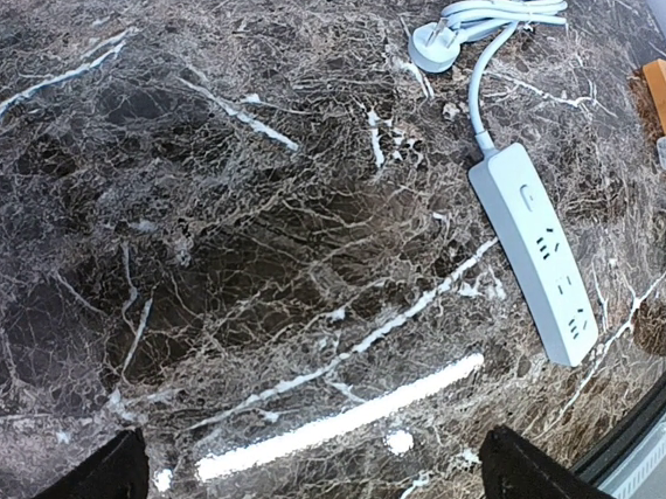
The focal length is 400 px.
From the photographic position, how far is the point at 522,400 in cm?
27.6

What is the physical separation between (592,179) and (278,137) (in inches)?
11.82

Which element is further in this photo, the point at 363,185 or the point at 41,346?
the point at 363,185

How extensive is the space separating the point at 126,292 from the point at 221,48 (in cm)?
15.9

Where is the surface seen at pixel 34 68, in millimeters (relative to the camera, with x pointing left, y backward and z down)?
(186, -185, -114)

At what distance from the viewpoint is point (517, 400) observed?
274 mm

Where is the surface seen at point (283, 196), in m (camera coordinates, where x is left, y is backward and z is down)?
(0.029, -0.230, -0.030)

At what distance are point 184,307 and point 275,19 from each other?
0.640 ft

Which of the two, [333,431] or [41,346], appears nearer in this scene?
[41,346]

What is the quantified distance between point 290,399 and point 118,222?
5.48 inches

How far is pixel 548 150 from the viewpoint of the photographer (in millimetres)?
309

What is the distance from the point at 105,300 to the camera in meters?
0.192

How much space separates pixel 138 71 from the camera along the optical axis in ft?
0.682

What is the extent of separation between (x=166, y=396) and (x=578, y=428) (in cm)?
34.5

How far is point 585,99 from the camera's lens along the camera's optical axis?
342 mm

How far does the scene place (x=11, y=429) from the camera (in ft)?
0.537

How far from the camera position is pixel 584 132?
13.12 inches

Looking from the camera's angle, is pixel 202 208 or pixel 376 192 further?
pixel 376 192

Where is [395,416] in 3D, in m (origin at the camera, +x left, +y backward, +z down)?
(-0.041, -0.240, 0.106)

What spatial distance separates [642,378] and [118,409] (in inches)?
19.30

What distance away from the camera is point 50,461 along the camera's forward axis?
0.557 feet
